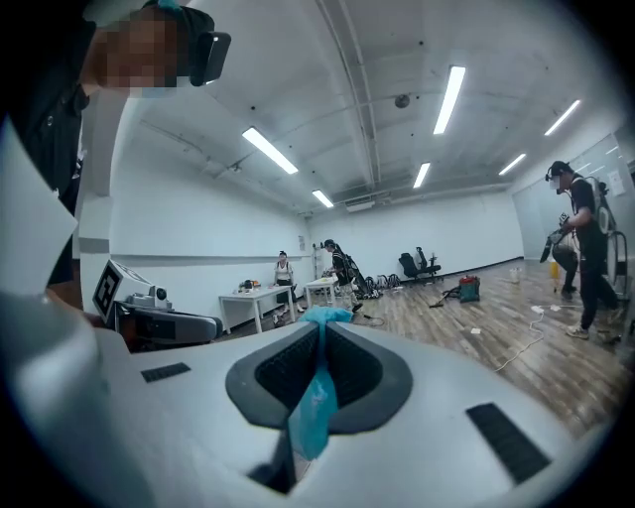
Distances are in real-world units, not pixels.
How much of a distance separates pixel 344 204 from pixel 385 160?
2.268 meters

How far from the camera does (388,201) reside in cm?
462.3

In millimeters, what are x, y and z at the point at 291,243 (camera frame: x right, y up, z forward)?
(-973, 169, 4899)

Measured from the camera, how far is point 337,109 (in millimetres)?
1903

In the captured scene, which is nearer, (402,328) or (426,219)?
(402,328)

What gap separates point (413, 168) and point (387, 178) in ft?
2.903

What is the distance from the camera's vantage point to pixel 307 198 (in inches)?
192.18

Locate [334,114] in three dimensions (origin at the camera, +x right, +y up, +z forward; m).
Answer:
(0.243, 2.273, 2.022)

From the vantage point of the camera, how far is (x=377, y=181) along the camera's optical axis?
4274 mm

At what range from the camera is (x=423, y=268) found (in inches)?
164.73

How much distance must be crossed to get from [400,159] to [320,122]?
259.3cm

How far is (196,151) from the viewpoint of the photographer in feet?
5.816

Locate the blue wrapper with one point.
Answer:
(313, 399)

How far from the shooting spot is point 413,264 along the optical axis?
14.413 ft

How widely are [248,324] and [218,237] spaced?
192.4cm

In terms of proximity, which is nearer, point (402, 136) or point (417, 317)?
point (417, 317)

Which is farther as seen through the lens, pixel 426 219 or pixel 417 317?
pixel 426 219

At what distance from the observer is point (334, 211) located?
571.4cm
